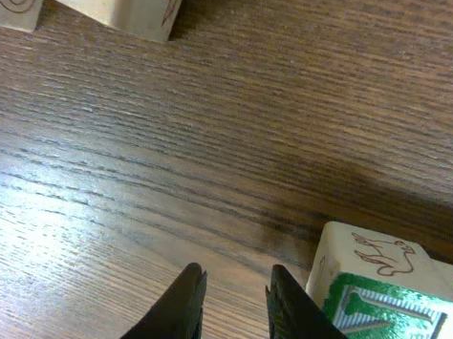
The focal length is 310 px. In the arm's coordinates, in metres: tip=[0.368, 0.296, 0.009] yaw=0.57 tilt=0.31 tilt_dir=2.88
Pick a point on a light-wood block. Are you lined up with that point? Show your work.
Light-wood block: pixel (10, 10)
Where the gripper would land: (243, 256)
Error right in the picture ≈ -0.072 m
Error up in the picture ≈ 0.081 m
Picture right, in the arm's axes = (cos(yaw), sin(yaw)) = (cos(0.57), sin(0.57)) = (0.842, 0.540)
Picture up, in the arm's axes = (-sin(yaw), cos(yaw)) = (-0.540, 0.842)
Move = error right × picture right + error up × picture up = -0.072 × (0.842, 0.540) + 0.081 × (-0.540, 0.842) = (-0.104, 0.029) m
Goal = tip + move = (0.368, 0.296) + (-0.104, 0.029) = (0.264, 0.325) m
Length of the move = √((-0.104)² + 0.029²) = 0.108 m
Lined up (within 0.02 m)? 0.108 ≥ 0.02, so no
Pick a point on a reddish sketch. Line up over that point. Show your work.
Reddish sketch: pixel (388, 257)
Where the gripper would land: (243, 256)
Error right in the picture ≈ 0.042 m
Error up in the picture ≈ 0.012 m
Picture right, in the arm's axes = (cos(yaw), sin(yaw)) = (cos(0.57), sin(0.57)) = (0.842, 0.540)
Picture up, in the arm's axes = (-sin(yaw), cos(yaw)) = (-0.540, 0.842)
Move = error right × picture right + error up × picture up = 0.042 × (0.842, 0.540) + 0.012 × (-0.540, 0.842) = (0.029, 0.033) m
Goal = tip + move = (0.368, 0.296) + (0.029, 0.033) = (0.397, 0.329) m
Length of the move = √(0.029² + 0.033²) = 0.044 m
Lined up before moving (within 0.02 m)? 0.044 ≥ 0.02, so no
